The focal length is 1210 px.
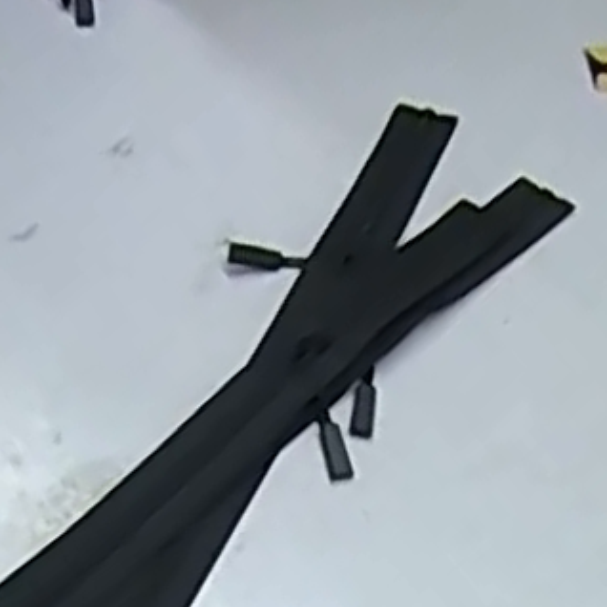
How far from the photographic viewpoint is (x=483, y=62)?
0.636 metres

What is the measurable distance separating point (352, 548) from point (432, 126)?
9.26 inches

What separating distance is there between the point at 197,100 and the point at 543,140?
0.167 meters

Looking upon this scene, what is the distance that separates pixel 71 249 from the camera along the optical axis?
1.728 feet

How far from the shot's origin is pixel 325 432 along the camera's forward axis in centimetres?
47.8

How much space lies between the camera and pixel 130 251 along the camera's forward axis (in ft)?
1.742

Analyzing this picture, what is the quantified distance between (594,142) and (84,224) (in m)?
0.249

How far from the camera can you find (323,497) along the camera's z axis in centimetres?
46.4

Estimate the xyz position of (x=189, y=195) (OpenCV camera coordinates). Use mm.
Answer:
(-52, -48, 553)

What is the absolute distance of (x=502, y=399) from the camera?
502 millimetres

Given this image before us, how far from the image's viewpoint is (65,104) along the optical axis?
0.584 meters

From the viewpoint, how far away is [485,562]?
1.492 feet

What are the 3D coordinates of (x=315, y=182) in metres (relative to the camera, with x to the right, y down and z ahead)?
(0.005, -0.054, 0.563)

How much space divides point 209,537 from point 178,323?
0.102 metres

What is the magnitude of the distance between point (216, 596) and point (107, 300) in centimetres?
14.2

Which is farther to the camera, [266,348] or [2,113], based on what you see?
[2,113]

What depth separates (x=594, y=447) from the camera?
1.627ft

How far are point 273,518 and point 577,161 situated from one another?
0.248 meters

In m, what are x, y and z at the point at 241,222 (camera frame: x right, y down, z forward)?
(-0.028, -0.035, 0.545)
